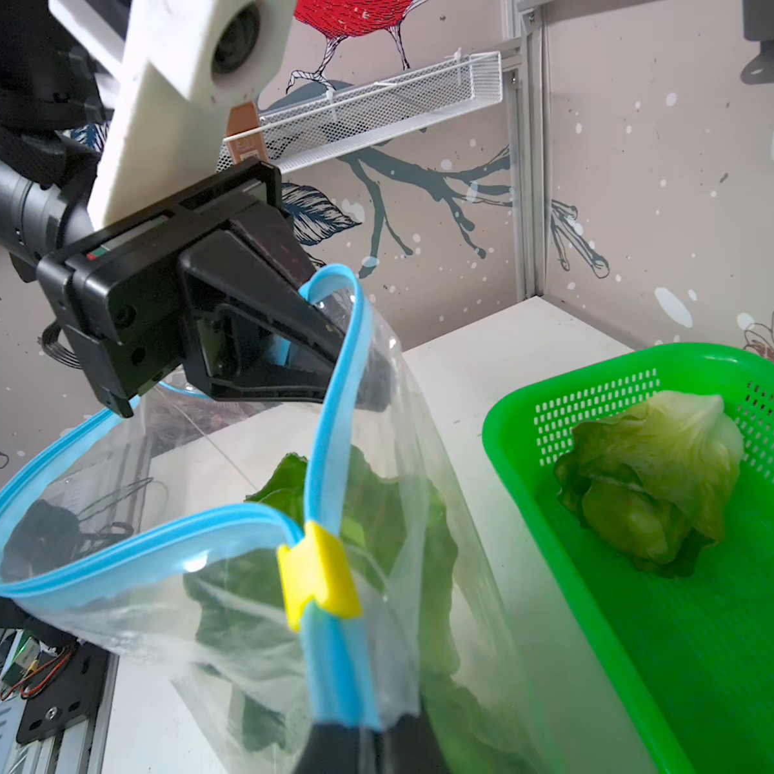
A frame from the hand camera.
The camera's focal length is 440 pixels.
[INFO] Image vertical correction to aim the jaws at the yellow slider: Up.
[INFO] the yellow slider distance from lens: 7 centimeters.
